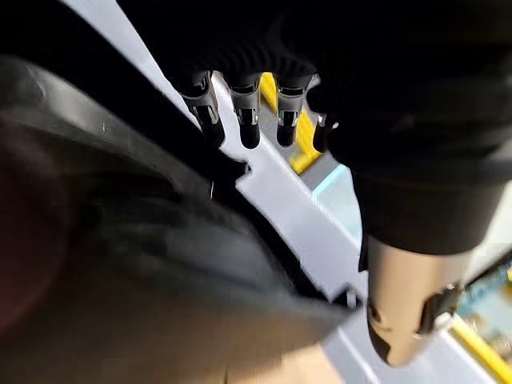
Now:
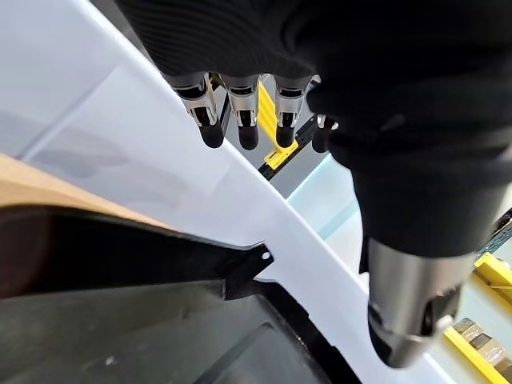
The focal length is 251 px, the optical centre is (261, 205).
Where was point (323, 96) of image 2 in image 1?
on the gripper
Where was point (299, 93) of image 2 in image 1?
on the gripper
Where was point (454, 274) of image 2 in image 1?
on the gripper
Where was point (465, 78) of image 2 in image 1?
on the gripper
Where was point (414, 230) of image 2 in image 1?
on the gripper
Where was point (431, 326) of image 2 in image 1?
on the gripper
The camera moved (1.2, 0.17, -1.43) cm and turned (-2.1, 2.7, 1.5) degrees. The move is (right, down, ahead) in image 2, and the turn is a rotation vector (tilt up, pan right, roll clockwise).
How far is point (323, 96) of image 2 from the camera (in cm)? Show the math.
In image 1: it moves with the camera, so can't triangulate
Depth by eye ≈ 6.8 cm
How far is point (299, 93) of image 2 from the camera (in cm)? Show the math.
In image 1: it moves with the camera, so can't triangulate
Depth by eye ≈ 15.4 cm
